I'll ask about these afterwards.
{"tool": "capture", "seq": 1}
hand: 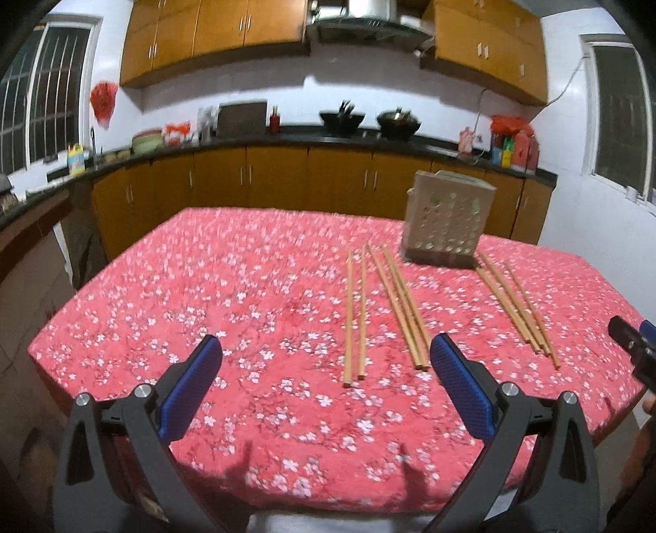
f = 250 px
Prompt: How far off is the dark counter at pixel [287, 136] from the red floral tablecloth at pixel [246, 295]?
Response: ~147.4 cm

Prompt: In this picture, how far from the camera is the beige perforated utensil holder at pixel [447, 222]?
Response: It's about 35.1 cm away.

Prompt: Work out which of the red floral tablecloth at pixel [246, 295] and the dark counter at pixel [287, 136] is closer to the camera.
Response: The red floral tablecloth, it seems.

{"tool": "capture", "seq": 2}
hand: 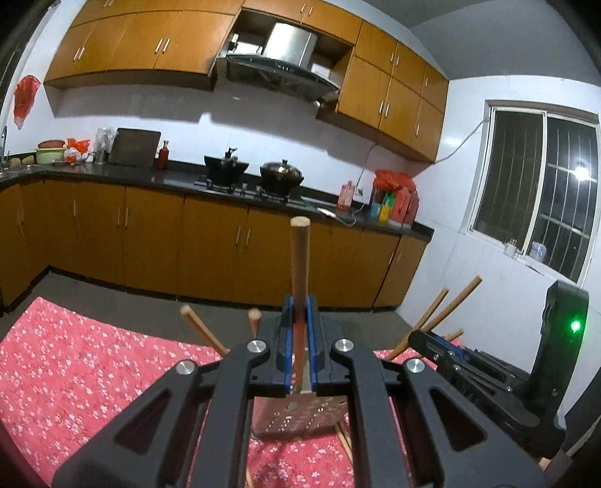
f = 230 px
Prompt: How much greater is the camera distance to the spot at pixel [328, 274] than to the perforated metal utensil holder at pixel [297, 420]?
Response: It's 139.7 cm farther away.

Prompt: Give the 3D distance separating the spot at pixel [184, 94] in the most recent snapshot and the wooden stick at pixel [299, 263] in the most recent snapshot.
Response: Best guess: 195.4 cm.

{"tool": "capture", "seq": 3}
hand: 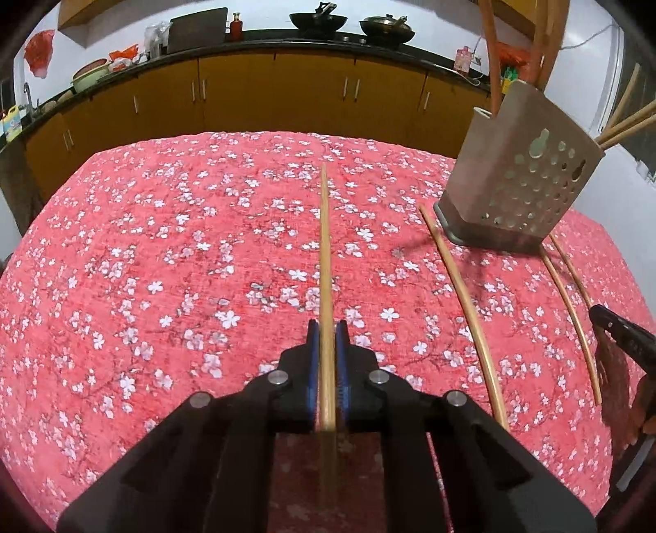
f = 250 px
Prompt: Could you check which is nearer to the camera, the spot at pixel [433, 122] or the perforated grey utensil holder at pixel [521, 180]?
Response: I'd say the perforated grey utensil holder at pixel [521, 180].

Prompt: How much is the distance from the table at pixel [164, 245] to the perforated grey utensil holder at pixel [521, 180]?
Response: They're about 26.9 cm apart.

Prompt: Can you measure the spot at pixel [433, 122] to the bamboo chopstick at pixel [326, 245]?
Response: About 140.1 cm, straight-line.

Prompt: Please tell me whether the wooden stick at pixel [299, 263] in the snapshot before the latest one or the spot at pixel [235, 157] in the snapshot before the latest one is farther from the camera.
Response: The spot at pixel [235, 157] in the snapshot before the latest one is more distant.

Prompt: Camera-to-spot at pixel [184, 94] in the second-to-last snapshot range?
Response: It's 136.1 cm away.

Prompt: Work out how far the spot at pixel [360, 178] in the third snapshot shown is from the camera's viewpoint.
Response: Estimated at 23.5 cm.

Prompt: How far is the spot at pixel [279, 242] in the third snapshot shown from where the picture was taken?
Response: The spot at pixel [279, 242] in the third snapshot shown sits about 16.9 cm away.

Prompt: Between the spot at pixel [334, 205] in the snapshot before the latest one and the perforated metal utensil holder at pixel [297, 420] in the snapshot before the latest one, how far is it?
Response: 183.6 cm

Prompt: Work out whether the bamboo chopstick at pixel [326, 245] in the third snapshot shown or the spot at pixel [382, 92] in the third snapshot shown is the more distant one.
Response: The spot at pixel [382, 92] in the third snapshot shown is the farther one.

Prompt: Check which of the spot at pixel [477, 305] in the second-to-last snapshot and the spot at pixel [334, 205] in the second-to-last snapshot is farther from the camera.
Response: The farther one is the spot at pixel [334, 205] in the second-to-last snapshot.

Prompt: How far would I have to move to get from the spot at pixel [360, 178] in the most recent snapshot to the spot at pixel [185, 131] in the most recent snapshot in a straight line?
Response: It's about 133.0 cm.

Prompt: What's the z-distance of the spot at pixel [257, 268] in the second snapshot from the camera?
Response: About 144.4 cm.

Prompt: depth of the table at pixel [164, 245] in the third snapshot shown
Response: The table at pixel [164, 245] in the third snapshot shown sits about 15.4 cm away.

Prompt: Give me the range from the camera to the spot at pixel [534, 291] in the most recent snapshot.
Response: Approximately 16.9 cm.

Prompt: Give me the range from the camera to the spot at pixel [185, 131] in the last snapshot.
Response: 106.9 cm or so.

